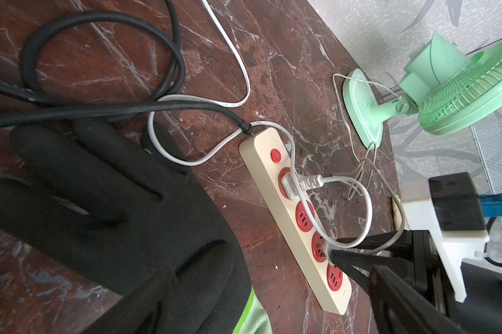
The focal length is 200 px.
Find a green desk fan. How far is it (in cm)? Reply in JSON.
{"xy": [457, 88], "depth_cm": 40.2}
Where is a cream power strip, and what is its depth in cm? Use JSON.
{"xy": [263, 150], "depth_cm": 22.9}
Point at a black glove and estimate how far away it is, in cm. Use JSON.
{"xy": [155, 223], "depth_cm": 15.1}
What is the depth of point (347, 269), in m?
0.228
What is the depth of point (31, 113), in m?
0.111
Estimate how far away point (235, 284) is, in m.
0.187
